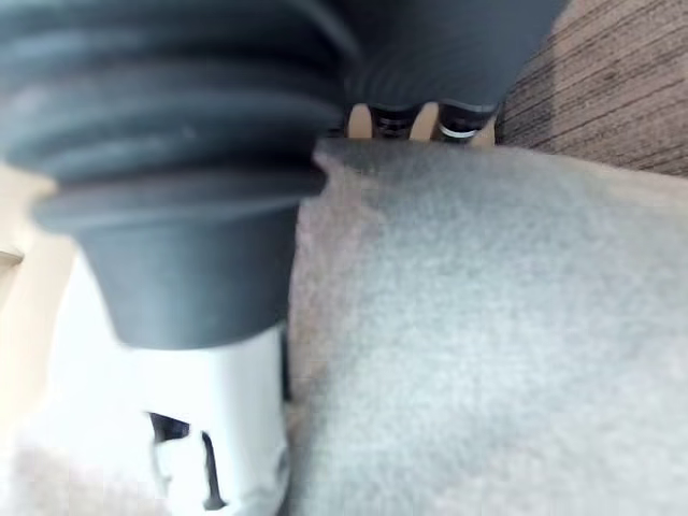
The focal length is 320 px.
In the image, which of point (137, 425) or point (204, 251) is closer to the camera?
point (204, 251)

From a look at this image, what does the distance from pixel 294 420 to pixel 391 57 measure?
12.2 centimetres

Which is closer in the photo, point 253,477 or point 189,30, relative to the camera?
point 189,30

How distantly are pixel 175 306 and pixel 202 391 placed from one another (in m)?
0.021

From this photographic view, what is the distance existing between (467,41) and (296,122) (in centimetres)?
5.9

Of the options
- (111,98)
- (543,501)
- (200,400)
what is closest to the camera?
(111,98)

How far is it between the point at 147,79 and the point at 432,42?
68 mm

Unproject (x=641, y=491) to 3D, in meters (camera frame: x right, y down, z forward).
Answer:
(0.091, 0.066, 0.093)

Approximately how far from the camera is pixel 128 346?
0.240ft

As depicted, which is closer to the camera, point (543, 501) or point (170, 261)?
point (170, 261)

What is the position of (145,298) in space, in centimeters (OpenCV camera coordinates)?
(-3.9, 0.6, 6.7)

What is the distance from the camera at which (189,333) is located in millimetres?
68

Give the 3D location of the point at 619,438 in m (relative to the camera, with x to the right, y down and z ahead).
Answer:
(0.090, 0.053, 0.100)

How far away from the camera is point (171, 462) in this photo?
8.3 cm

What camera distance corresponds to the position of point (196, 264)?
6.2 centimetres

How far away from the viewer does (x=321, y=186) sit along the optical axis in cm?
7.0

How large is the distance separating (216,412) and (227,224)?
0.044m

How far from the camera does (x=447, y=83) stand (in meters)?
0.091

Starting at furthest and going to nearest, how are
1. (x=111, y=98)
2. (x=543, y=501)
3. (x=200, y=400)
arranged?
(x=543, y=501) → (x=200, y=400) → (x=111, y=98)

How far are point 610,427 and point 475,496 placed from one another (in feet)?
0.159

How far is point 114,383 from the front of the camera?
135 mm

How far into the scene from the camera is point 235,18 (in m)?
0.054

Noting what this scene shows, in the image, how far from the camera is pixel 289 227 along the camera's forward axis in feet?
0.234
